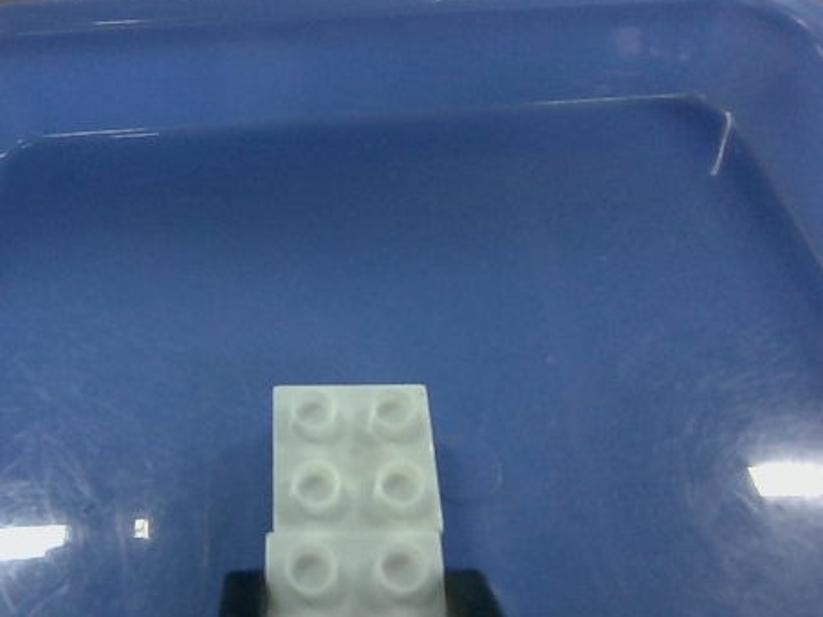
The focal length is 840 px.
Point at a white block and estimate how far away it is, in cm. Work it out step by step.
Pixel: (354, 469)
Edges: (273, 460), (434, 458)
Size in pixels = sqrt((434 - 273)**2 + (460 - 458)**2) = 161 px
True size ~ 3.2 cm
Depth = focal length * true size / size in pixels = 840 * 3.2 / 161 = 16.7 cm
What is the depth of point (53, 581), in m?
0.171
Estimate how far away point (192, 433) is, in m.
0.191
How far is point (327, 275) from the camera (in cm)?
21.8
